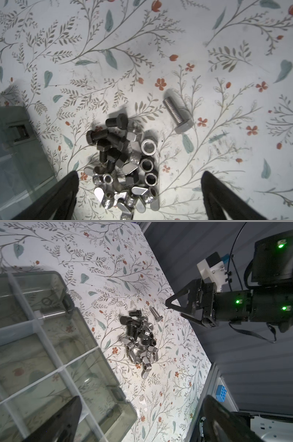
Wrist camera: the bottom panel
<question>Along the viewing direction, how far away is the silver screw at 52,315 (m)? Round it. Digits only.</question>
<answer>0.22</answer>
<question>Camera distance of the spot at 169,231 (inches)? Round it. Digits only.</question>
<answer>22</answer>
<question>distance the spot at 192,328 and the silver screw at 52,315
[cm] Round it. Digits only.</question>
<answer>54</answer>
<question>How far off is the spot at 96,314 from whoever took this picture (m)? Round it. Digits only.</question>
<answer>0.30</answer>
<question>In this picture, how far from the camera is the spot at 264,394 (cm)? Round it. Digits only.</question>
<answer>57</answer>
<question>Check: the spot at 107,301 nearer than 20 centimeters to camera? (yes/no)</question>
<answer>no</answer>
